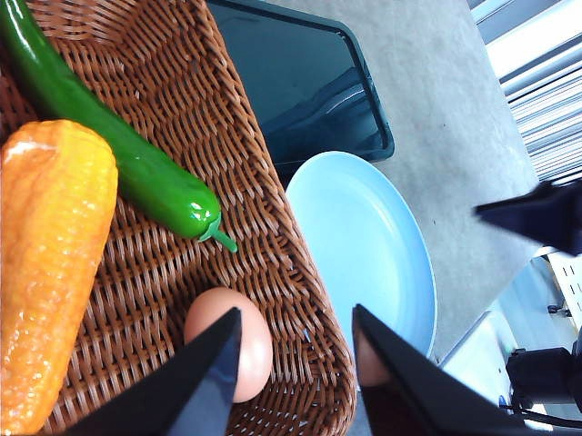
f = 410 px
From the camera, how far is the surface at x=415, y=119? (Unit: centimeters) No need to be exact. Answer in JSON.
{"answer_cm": 56}
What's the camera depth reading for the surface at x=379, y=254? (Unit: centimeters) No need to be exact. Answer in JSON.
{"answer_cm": 41}
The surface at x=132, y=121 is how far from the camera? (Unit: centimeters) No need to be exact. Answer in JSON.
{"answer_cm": 25}
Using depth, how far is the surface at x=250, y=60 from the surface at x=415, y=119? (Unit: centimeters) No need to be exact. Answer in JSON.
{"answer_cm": 29}
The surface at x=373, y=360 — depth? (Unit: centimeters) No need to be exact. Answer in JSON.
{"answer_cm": 10}
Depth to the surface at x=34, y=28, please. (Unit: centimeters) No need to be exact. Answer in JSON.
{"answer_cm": 19}
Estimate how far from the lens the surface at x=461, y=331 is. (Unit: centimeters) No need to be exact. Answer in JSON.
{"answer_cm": 48}
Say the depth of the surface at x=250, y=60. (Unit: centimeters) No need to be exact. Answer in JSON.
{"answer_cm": 35}
